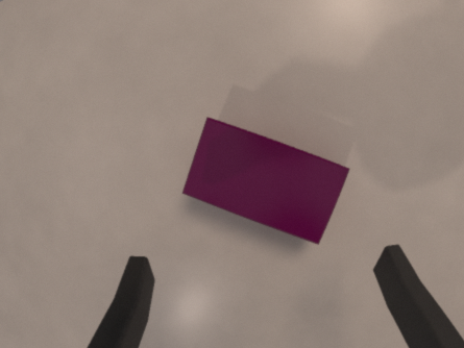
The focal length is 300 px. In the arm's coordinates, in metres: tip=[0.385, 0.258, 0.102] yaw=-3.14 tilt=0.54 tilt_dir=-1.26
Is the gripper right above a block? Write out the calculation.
Block: at (265, 180)
Going straight down, the gripper lands at: (274, 221)
Gap right in the image ~ -0.004 m
Gap up in the image ~ 0.030 m
Image right, in the arm's axes = (cos(yaw), sin(yaw)) = (cos(-3.14), sin(-3.14)) = (-1.000, -0.002)
Image up, in the arm's axes = (-sin(yaw), cos(yaw)) = (0.002, -1.000)
Move = gap right * image right + gap up * image up = -0.004 * (-1.000, -0.002) + 0.030 * (0.002, -1.000) = (0.004, -0.030) m
Goal = tip + move = (0.385, 0.258) + (0.004, -0.030) = (0.389, 0.228) m
Length of the move = sqrt(0.004**2 + (-0.030)**2) = 0.030 m
Lined up (within 0.02 m)? 0.030 >= 0.02, so no
